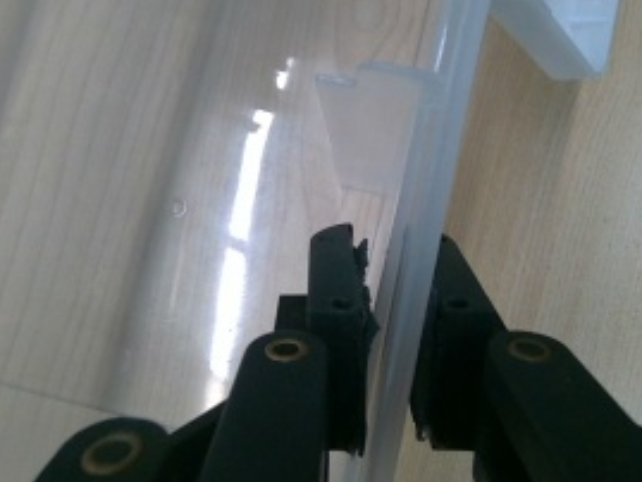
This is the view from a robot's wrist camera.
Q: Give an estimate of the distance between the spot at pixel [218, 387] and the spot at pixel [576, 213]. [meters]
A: 0.14 m.
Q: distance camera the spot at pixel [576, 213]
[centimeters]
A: 17 cm.
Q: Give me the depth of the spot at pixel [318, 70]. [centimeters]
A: 18 cm.
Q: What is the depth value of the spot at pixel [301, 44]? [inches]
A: 7 in.
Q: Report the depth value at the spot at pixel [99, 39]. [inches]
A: 8 in.
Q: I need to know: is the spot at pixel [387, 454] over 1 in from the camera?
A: Yes.
